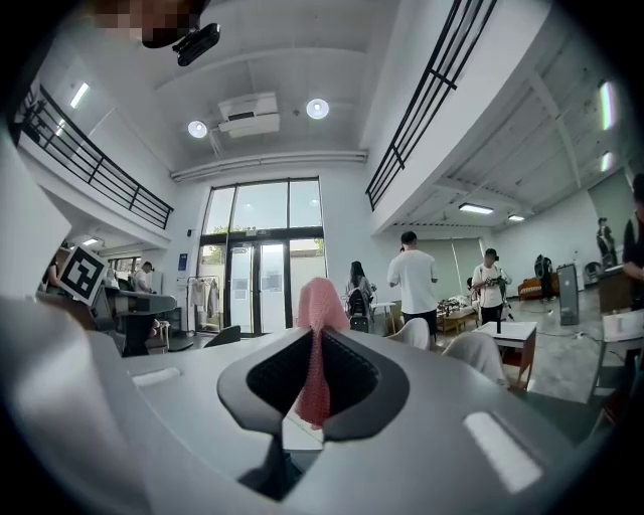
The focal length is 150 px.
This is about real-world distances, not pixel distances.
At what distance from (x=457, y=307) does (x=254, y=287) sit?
500.4cm

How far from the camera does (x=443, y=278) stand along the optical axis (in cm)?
350.6

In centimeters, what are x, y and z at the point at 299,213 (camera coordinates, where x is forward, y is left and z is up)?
(388.9, 54.4, 103.2)

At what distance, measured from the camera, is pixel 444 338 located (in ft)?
7.799

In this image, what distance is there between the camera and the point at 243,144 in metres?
3.801

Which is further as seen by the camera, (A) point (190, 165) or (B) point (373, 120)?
(A) point (190, 165)

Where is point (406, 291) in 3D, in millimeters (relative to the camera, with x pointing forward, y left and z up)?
(1406, -868, -384)

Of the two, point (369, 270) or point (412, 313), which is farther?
point (369, 270)

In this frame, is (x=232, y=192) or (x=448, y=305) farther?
(x=232, y=192)

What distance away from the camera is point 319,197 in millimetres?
4017

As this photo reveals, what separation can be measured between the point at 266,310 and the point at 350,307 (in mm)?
2081

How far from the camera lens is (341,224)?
3.578 m

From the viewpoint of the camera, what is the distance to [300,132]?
3726 millimetres

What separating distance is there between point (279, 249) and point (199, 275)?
7.362 ft

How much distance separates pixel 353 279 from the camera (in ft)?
7.280

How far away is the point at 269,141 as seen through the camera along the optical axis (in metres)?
3.884

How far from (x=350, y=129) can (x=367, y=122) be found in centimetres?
103.5

